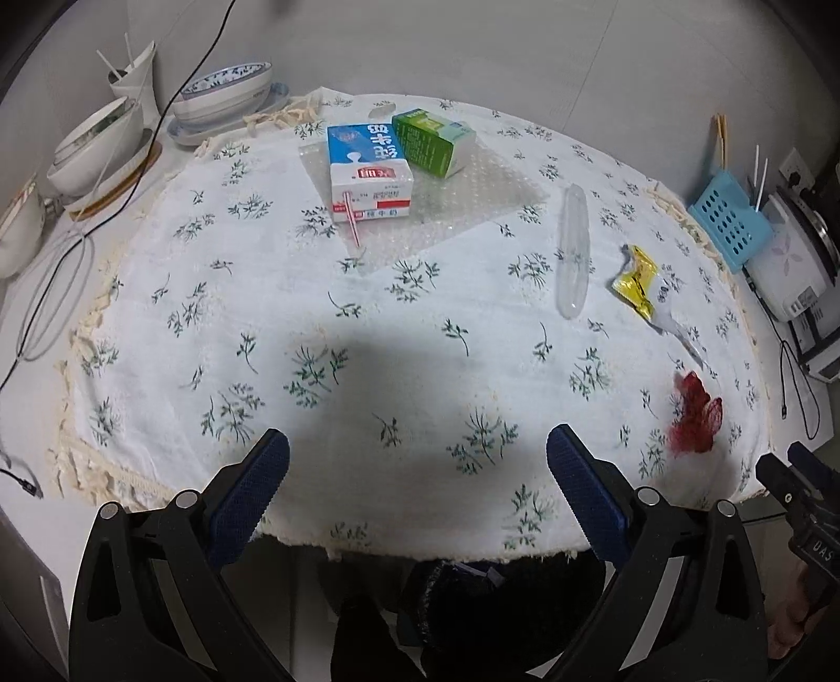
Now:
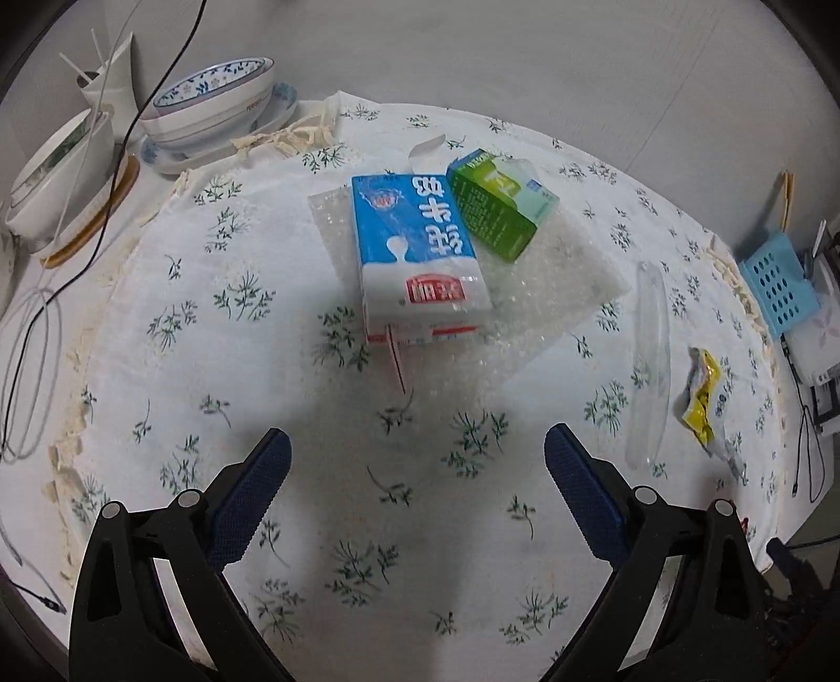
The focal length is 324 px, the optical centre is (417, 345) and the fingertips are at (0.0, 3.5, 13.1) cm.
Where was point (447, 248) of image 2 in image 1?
[386, 156]
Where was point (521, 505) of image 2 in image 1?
[454, 326]
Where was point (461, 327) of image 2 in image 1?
[397, 201]
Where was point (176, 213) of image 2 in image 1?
[200, 165]
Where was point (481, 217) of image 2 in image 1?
[417, 148]
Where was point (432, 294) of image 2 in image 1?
[373, 174]
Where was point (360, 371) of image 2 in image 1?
[329, 237]
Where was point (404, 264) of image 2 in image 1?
[357, 162]
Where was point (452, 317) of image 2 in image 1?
[388, 188]
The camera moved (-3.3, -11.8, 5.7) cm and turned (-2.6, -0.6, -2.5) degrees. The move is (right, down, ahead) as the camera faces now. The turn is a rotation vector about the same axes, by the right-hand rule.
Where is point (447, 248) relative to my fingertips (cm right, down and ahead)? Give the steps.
Same point in image 1: (386, 156)
Lens distortion: too large to triangulate
Depth by eye ≈ 17.4 cm
Right of the camera ≈ 1.7 cm
Down from the camera ≈ -5.4 cm
Offset = (right, down, depth) - fingertips = (1.7, -5.4, 17.4) - (0.0, 3.5, 13.1) = (1.7, -8.9, 4.3) cm
Is that point where the fingertips would close? no
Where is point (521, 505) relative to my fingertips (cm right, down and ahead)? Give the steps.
Same point in image 1: (454, 326)
Lens distortion: too large to triangulate
Depth by eye ≈ 16.9 cm
Right of the camera ≈ 6.2 cm
Down from the camera ≈ 9.5 cm
Offset = (right, down, depth) - fingertips = (6.2, 9.5, 16.9) - (0.0, 3.5, 13.1) = (6.2, 6.0, 3.8) cm
Is that point where the fingertips would close? no
